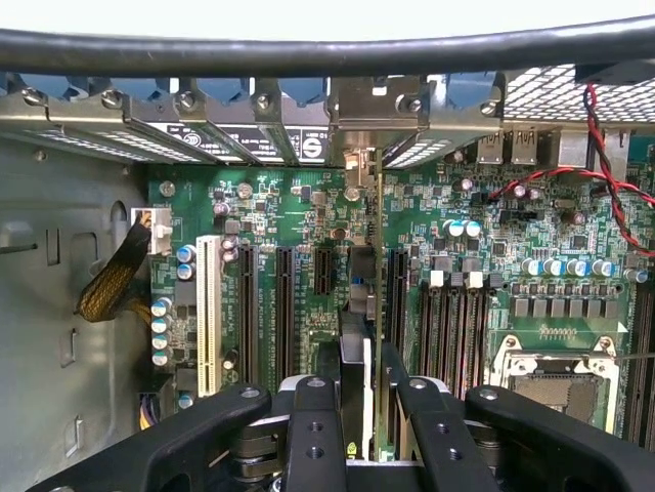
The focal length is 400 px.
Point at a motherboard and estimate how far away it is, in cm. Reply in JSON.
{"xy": [510, 291], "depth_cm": 22.7}
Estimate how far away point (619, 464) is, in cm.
7.4
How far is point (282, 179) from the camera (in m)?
0.219
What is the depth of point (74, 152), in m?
0.161
